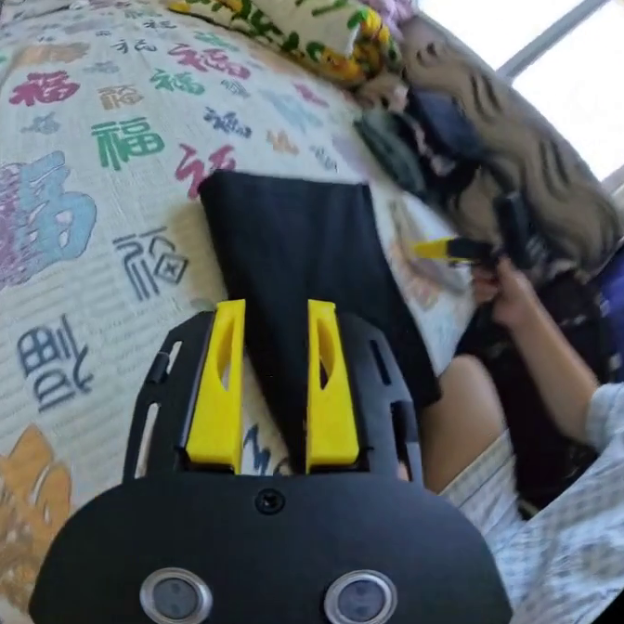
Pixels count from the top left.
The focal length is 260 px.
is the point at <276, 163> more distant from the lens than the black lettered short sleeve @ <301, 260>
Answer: yep
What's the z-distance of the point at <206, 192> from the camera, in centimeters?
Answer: 27.3 centimeters
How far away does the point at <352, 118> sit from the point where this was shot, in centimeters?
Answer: 76.4 centimeters
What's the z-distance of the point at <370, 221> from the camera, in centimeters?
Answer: 46.1 centimeters
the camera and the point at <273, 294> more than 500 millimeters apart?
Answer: nope
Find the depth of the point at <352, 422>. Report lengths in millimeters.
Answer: 72 millimeters
